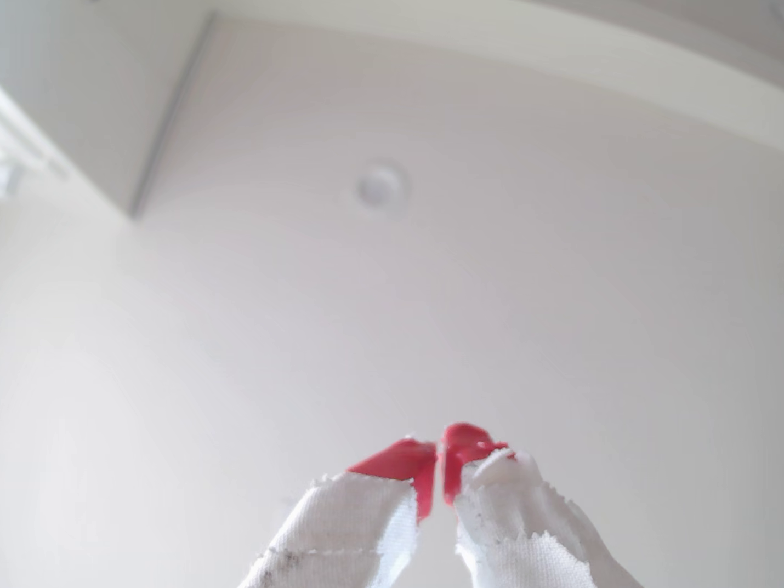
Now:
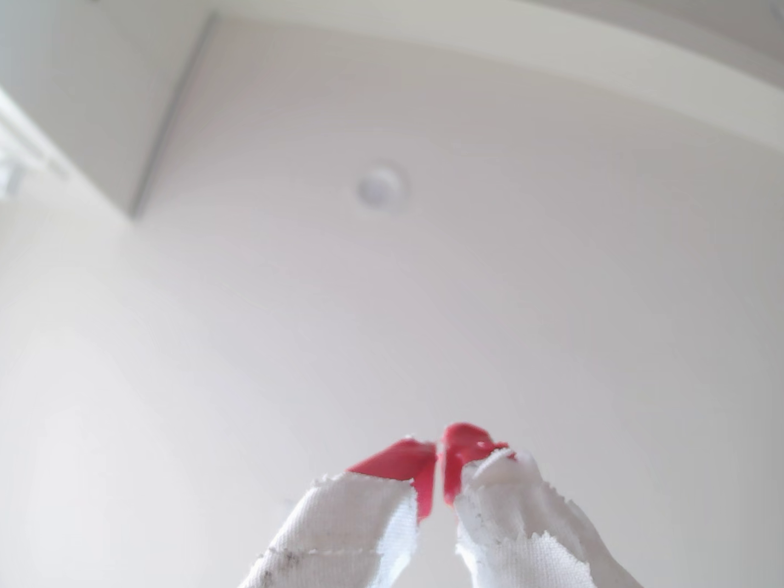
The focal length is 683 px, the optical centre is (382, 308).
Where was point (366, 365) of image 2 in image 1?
[365, 365]
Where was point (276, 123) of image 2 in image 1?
[276, 123]
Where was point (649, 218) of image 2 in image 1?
[648, 219]
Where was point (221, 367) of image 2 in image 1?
[220, 367]
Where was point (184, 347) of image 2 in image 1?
[183, 347]
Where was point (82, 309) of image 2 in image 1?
[81, 309]
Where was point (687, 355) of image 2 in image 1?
[685, 356]
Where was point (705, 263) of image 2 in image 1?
[704, 264]
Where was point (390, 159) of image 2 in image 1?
[389, 160]
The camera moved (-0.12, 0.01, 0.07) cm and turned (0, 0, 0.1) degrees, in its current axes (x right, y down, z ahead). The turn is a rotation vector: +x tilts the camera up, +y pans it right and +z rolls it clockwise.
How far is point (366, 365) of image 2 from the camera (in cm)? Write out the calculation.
In image 1: (365, 365)
Lens distortion: small
Without the rotation = (365, 365) rotated by (0, 0, -0.1) degrees = (365, 365)
Parallax in x = 365 - 366 = -1 px, too small to triangulate
Estimated depth ≈ 59.6 cm
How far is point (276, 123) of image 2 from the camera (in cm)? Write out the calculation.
In image 1: (276, 123)
Lens distortion: too large to triangulate
Estimated depth ≈ 64.3 cm
